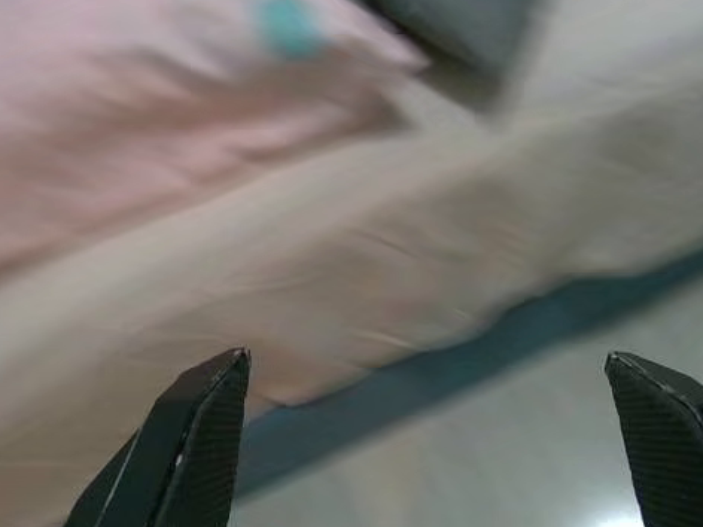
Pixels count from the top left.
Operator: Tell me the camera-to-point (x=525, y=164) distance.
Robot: ~490 mm
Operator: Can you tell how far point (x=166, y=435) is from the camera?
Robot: ~79 mm
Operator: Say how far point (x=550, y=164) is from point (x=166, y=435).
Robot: ~472 mm
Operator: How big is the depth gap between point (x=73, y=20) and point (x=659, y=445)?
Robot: ~319 mm
